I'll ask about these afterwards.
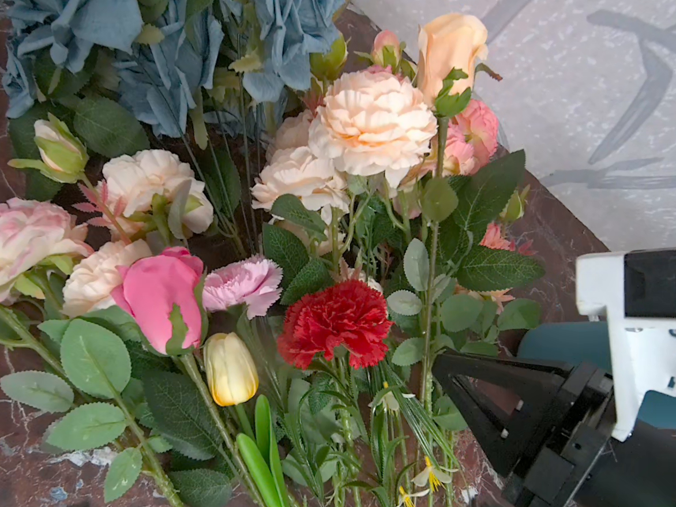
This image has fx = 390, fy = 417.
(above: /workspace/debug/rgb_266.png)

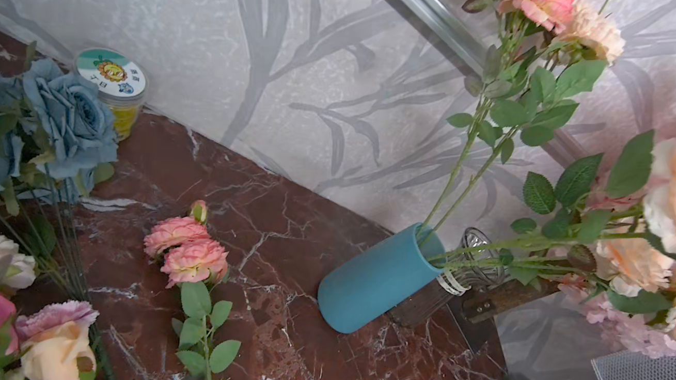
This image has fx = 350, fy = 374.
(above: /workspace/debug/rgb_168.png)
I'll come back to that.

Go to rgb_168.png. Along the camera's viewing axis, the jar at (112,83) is 45 cm out.
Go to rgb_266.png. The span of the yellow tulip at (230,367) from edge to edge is 3 cm.
